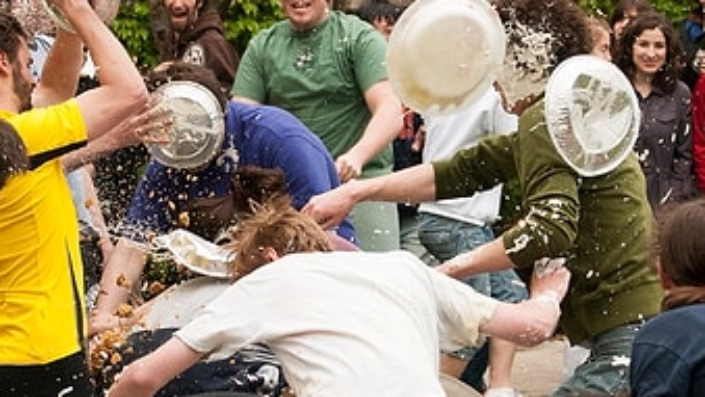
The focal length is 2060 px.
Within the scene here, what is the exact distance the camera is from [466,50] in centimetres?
614

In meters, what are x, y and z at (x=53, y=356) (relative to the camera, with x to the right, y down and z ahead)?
(-0.85, 0.45, 5.83)

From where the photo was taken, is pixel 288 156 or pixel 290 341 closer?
pixel 290 341

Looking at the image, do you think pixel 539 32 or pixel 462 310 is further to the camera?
pixel 539 32

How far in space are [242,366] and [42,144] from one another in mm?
839

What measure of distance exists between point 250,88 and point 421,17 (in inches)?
84.3

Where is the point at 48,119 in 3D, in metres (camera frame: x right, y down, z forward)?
(-0.82, -0.21, 5.54)

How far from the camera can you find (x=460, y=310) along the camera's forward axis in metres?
5.04

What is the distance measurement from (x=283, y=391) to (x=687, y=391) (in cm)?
189

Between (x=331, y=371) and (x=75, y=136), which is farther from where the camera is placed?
(x=75, y=136)

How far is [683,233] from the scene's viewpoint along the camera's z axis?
181 inches

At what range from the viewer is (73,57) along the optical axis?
20.4ft

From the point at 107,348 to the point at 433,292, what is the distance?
5.59 ft

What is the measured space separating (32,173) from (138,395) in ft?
3.75

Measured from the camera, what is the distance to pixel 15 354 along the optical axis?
583 cm

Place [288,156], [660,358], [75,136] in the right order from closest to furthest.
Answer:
[660,358] → [75,136] → [288,156]

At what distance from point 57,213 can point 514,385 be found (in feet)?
11.6

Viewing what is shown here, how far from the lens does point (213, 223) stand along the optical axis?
21.0 feet

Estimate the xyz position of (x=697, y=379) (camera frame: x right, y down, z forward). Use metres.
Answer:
(0.72, 0.38, 4.35)

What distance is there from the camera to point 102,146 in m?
6.10

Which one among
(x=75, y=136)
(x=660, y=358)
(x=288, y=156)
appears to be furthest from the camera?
(x=288, y=156)

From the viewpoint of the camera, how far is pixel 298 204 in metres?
6.54

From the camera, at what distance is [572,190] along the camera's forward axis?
568cm
